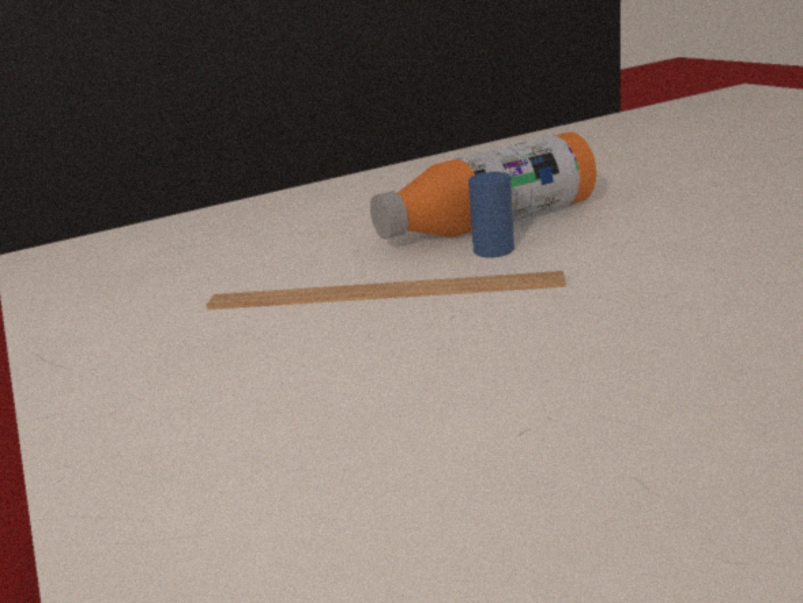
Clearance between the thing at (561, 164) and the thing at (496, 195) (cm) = 0.9
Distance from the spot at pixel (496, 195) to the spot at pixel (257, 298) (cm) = 16.0
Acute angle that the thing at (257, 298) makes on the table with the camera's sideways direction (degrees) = 5
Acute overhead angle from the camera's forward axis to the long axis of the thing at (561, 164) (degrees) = 65
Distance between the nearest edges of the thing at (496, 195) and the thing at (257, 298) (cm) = 3.9
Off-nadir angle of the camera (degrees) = 67
